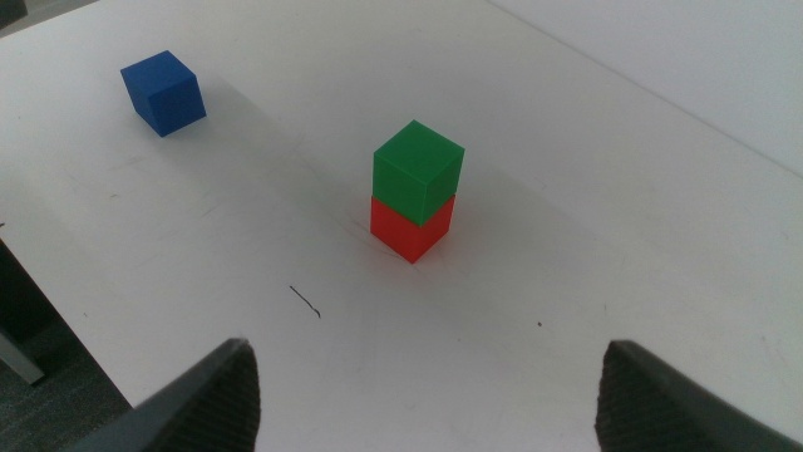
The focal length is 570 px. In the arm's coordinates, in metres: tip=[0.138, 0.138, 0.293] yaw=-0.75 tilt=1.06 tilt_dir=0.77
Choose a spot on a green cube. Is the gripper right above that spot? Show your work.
Green cube: pixel (417, 170)
Going straight down, the gripper lands: below the image
Offset right in the image ~ 0.017 m
Offset up in the image ~ 0.241 m
Image right, in the arm's axes = (cos(yaw), sin(yaw)) = (cos(-0.75), sin(-0.75)) = (0.732, -0.682)
Image up, in the arm's axes = (-sin(yaw), cos(yaw)) = (0.682, 0.732)
Move = offset right * image right + offset up * image up = 0.017 * (0.732, -0.682) + 0.241 * (0.682, 0.732) = (0.177, 0.165) m
New position = tip + move = (0.138, 0.138) + (0.177, 0.165) = (0.315, 0.303) m
Distance to move = sqrt(0.177**2 + 0.165**2) = 0.242 m
Lined up (within 0.02 m)? 0.242 >= 0.02, so no
